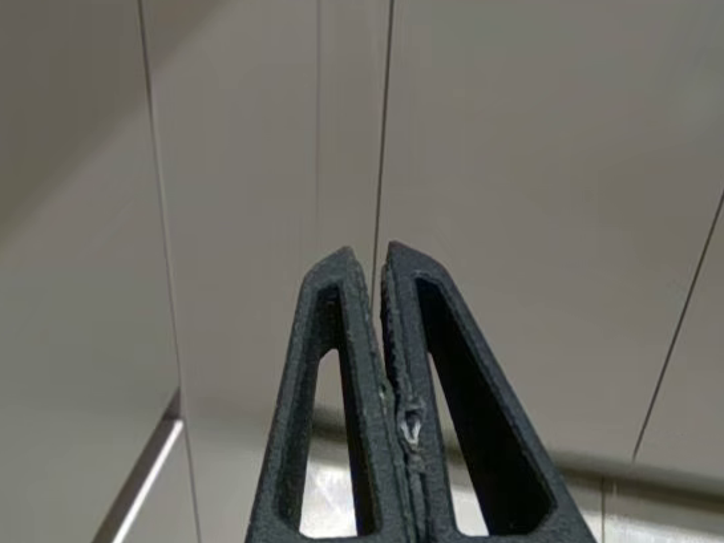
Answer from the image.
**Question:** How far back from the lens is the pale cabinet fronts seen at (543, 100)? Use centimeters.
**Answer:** Its depth is about 79.6 cm.

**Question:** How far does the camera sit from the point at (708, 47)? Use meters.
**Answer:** That's 0.740 m.

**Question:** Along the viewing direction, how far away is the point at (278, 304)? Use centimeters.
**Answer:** Looks like 78.7 cm.

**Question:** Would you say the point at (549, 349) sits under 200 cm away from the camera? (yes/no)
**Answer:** yes

